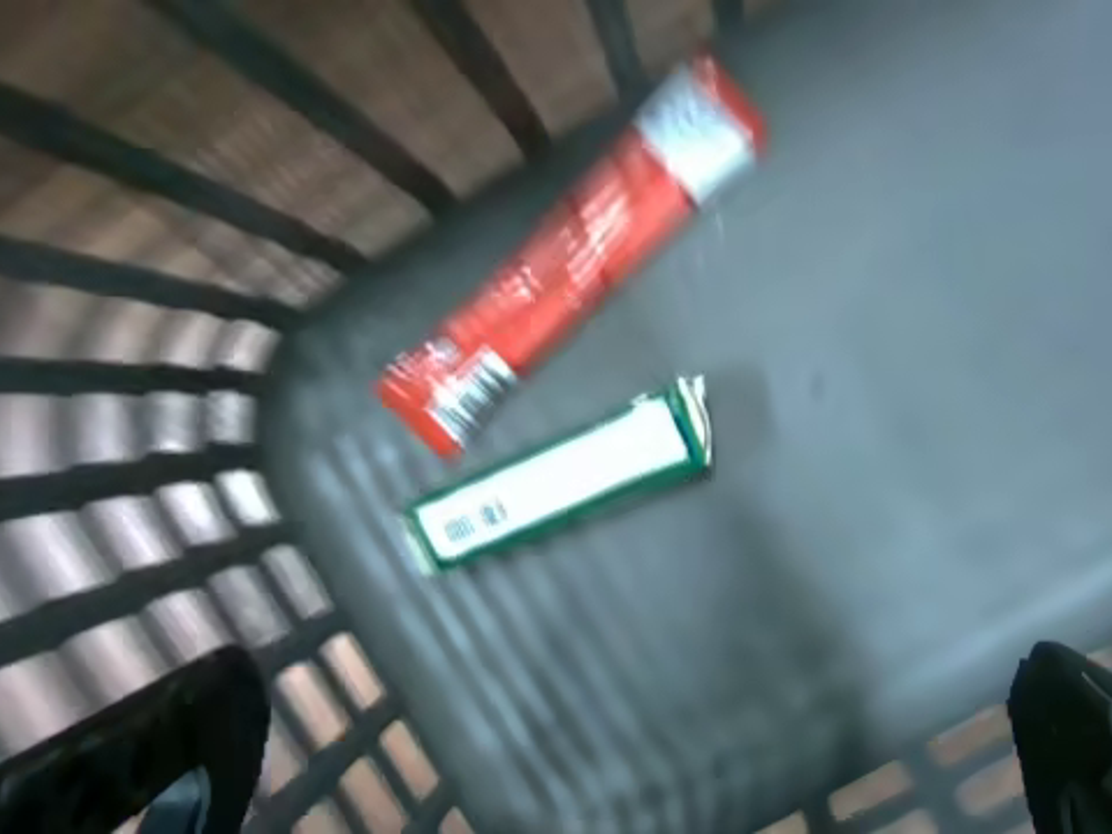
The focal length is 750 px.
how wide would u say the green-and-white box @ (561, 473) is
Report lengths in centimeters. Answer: around 2.5 centimeters
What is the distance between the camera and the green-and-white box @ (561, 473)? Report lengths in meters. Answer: around 0.227 meters
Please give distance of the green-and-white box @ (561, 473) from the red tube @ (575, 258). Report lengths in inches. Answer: around 2.8 inches
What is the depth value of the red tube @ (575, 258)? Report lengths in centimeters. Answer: around 24.5 centimeters
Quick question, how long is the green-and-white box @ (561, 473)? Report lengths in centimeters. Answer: around 9.8 centimeters
